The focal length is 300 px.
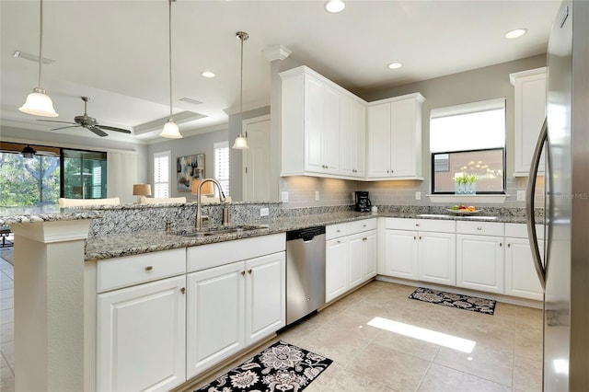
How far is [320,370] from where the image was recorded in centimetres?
197

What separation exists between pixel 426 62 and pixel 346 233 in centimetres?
225

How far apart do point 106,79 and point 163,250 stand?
3.72 m

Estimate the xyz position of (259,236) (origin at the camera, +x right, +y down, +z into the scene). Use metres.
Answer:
(-0.25, 0.29, 2.19)

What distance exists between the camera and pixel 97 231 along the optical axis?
1.86 meters

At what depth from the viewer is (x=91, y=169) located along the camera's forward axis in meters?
7.81

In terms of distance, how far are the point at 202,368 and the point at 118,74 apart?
3872mm

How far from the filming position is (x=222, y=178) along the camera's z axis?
22.2ft

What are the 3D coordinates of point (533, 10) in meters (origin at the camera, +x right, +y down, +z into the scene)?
(2.03, -1.57, 2.58)

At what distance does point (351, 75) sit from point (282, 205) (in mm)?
1997

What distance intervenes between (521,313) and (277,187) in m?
2.70

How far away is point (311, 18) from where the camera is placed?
2688 mm

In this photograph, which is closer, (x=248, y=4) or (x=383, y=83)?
(x=248, y=4)

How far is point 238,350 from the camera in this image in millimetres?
2016

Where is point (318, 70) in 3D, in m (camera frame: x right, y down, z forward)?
(0.30, -1.56, 3.78)

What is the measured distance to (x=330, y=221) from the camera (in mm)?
2994

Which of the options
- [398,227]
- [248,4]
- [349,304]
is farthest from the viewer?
[398,227]

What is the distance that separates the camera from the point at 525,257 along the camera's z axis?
3.03 m

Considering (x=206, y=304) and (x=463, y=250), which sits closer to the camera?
(x=206, y=304)

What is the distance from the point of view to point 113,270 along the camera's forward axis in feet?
4.63

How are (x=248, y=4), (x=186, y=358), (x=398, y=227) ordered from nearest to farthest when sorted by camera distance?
(x=186, y=358)
(x=248, y=4)
(x=398, y=227)

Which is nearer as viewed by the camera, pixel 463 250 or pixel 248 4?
pixel 248 4

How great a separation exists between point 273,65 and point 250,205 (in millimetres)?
1591
